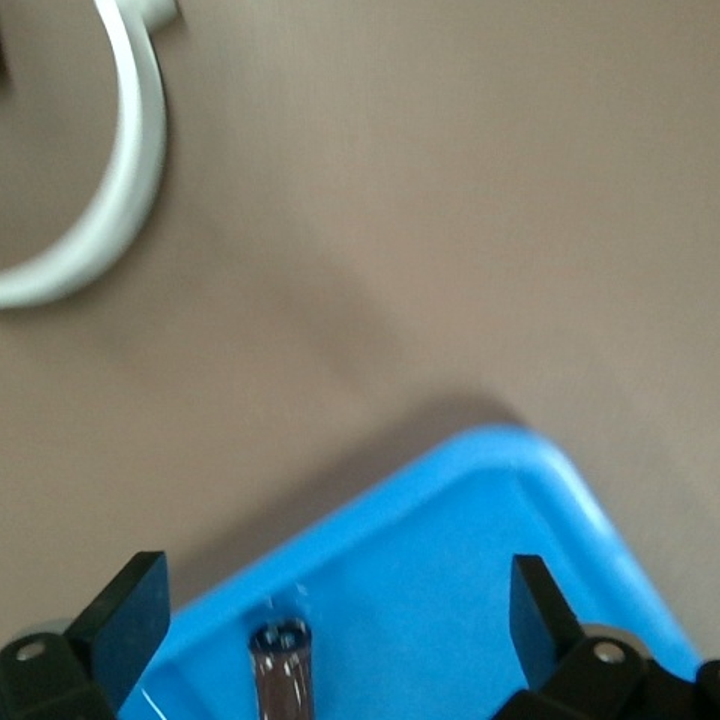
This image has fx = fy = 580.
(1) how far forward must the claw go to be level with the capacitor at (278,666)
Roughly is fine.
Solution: 9 centimeters forward.
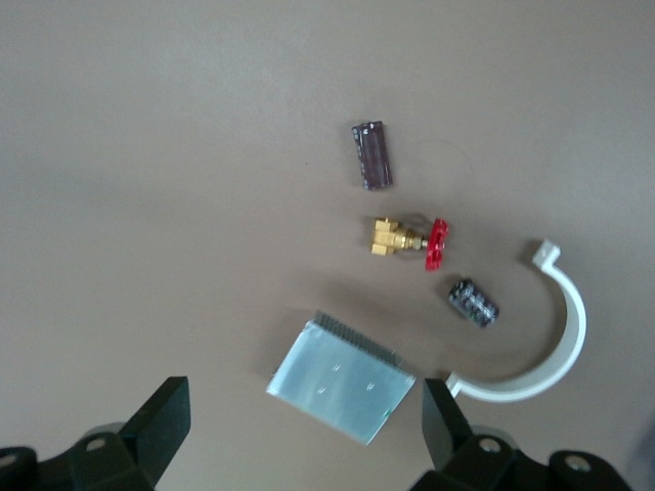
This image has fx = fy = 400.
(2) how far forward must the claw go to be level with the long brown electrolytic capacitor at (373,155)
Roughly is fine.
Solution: 23 centimeters forward.
